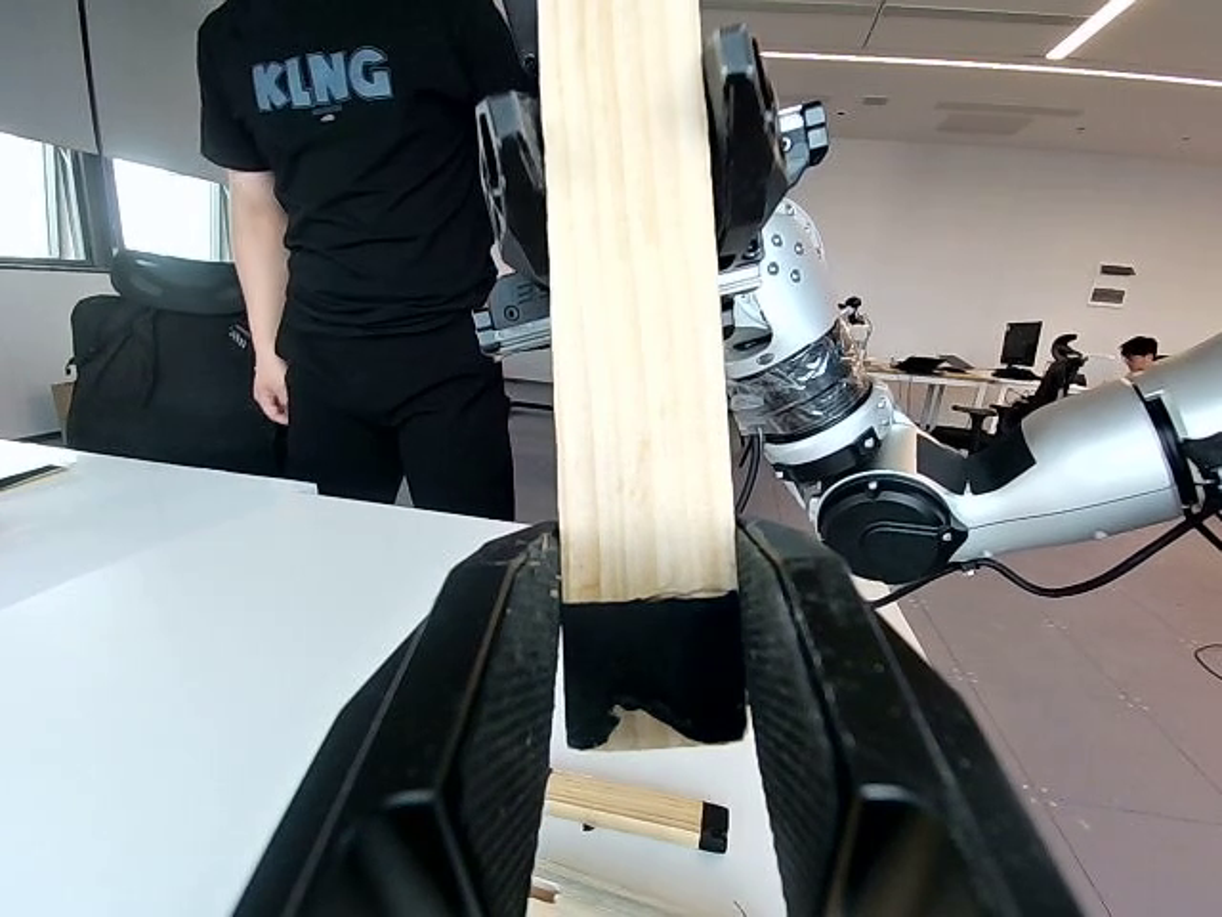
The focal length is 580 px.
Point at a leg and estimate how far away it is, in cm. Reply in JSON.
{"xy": [340, 453], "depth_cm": 94.2}
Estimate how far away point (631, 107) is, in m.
0.106
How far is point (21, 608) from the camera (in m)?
0.475
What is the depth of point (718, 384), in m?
0.099
